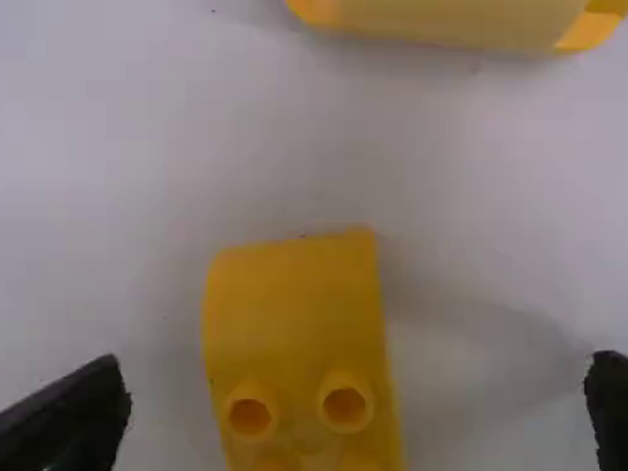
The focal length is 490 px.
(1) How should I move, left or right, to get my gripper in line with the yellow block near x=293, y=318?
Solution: left
